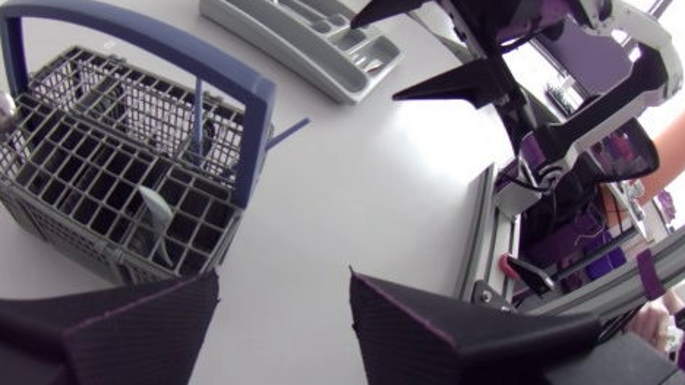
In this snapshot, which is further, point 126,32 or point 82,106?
point 82,106

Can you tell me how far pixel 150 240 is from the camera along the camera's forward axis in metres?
0.174

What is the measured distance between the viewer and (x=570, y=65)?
144.7cm

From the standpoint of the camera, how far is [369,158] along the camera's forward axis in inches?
18.65

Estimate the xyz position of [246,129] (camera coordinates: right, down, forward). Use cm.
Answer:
(-4.7, -3.1, 15.7)

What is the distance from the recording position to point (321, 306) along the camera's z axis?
0.323m

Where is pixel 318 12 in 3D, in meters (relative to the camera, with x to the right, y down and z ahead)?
(-0.044, -0.402, 0.664)

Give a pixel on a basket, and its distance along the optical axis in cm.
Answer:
(110, 152), 18.6 cm

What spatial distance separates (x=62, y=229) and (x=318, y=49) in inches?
18.96

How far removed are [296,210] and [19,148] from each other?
0.286m

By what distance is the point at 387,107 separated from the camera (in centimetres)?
57.0

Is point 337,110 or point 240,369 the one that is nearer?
point 240,369

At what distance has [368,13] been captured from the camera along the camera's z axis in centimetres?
24.3

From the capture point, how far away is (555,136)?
426 mm

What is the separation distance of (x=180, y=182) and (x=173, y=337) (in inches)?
5.60

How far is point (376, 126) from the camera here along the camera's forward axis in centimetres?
52.5

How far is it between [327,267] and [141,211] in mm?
213

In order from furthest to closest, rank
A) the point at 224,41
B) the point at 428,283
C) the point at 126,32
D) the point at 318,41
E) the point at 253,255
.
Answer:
the point at 318,41, the point at 224,41, the point at 428,283, the point at 253,255, the point at 126,32
